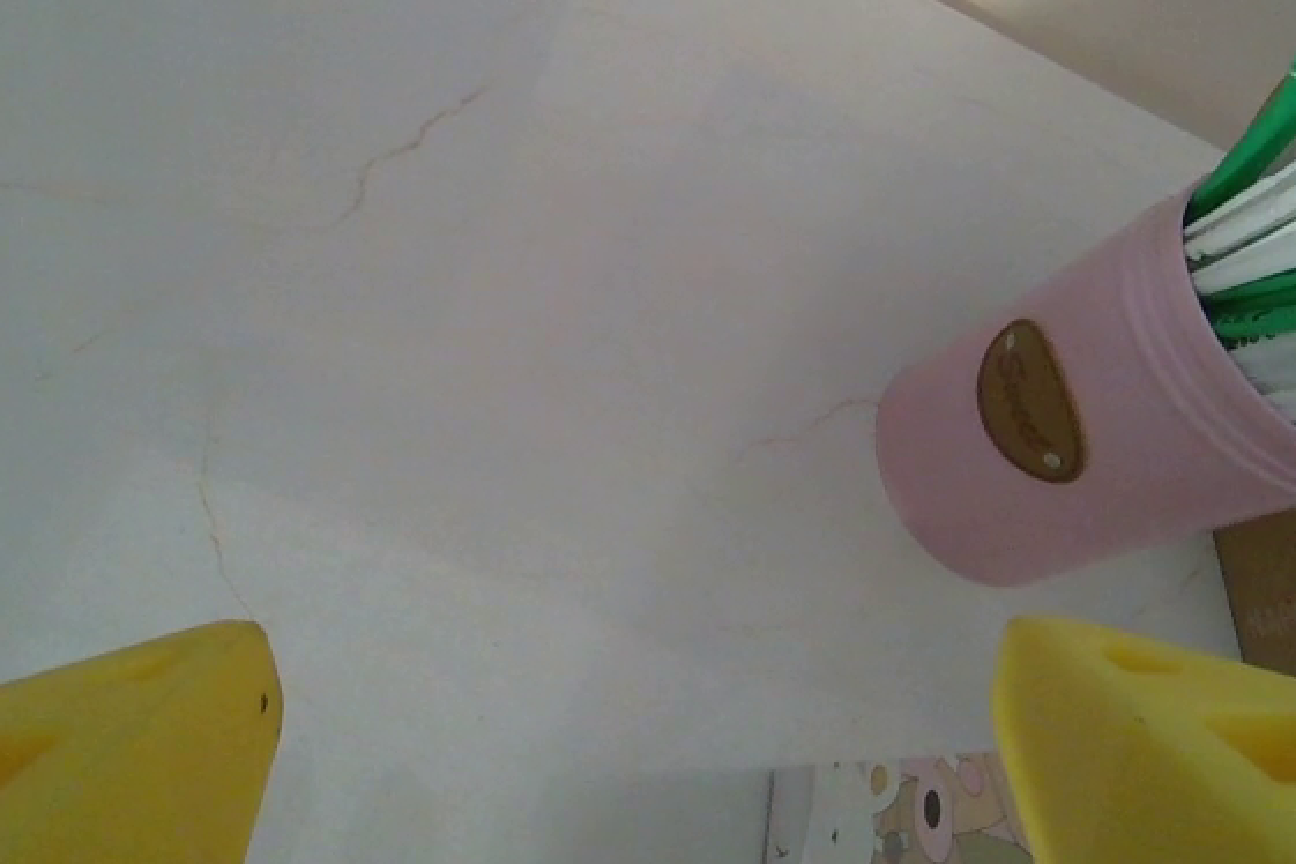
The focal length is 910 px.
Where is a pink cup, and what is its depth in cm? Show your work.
Pixel: (1089, 430)
Endpoints: (1012, 308), (1161, 541)
Size in the image = √((1161 - 1012)² + (541 - 308)²) = 277 px
True size ≈ 9.2 cm
Distance from the camera = focal length · true size / size in the image = 910 · 9.2 / 277 = 30.2 cm
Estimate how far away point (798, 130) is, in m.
0.454
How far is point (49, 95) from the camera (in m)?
0.328
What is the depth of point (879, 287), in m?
0.426
